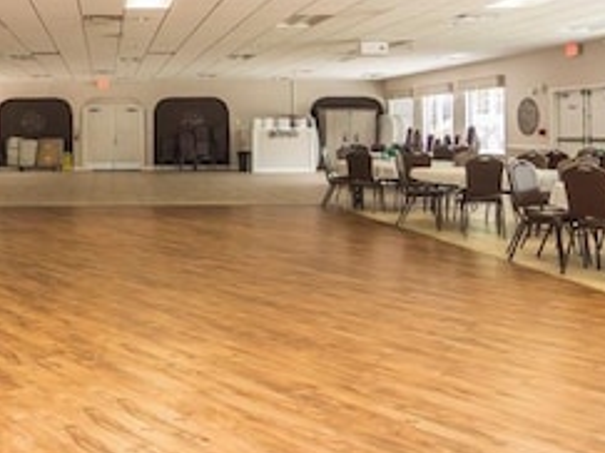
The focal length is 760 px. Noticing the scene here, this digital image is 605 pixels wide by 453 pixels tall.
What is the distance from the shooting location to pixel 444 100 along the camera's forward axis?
2210cm

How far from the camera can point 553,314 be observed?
5929mm

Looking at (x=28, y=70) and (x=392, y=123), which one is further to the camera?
(x=392, y=123)

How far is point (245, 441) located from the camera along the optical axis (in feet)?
10.8

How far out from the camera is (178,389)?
386 centimetres

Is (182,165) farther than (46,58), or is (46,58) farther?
(182,165)

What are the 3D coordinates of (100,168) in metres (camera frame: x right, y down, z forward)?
(-6.30, -1.80, 23.16)

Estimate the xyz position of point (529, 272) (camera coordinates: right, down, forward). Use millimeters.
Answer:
(1923, 358, 7626)

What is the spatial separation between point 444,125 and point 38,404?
780 inches

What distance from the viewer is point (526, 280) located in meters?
7.23

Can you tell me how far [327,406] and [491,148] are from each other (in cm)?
1679

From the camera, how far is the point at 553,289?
22.4 feet

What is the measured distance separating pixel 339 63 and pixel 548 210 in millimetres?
10600

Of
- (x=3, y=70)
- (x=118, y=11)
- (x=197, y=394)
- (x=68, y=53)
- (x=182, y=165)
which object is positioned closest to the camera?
(x=197, y=394)

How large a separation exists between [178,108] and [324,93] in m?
4.66

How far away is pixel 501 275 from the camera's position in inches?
292

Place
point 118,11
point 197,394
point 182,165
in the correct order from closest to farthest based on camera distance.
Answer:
point 197,394 < point 118,11 < point 182,165

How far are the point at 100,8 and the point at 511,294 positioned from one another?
6.05m

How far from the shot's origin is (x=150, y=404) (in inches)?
143

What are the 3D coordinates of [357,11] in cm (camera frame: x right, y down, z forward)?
(70, -294, 1051)

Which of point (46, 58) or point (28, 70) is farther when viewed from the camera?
point (28, 70)

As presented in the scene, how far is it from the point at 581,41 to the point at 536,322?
36.5ft

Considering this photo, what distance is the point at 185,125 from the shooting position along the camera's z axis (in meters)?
23.7
